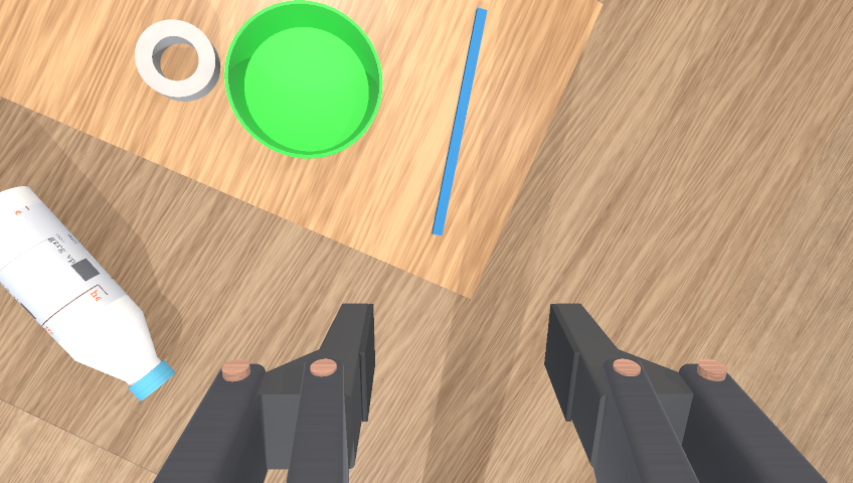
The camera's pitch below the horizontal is 79°.
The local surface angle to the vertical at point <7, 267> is 76°.
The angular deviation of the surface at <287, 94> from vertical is 90°.
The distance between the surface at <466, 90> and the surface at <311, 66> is 12.7 cm.
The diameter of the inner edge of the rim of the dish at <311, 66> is 10.8 cm.
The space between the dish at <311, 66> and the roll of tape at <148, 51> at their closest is 1.2 cm.
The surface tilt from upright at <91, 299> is 51°.
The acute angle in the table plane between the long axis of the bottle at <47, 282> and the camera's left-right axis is 52°.
